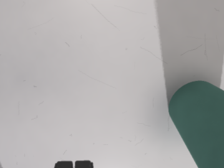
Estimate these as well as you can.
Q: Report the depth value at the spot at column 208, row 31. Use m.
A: 0.247 meters.
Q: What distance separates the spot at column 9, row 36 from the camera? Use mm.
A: 207 millimeters.
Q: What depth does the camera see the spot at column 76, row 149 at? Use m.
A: 0.275 meters.
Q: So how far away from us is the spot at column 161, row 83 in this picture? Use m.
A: 0.261 meters.
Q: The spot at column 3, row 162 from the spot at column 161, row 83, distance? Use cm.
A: 18.9 centimeters.
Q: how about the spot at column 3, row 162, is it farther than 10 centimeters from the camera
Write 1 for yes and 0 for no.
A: 1
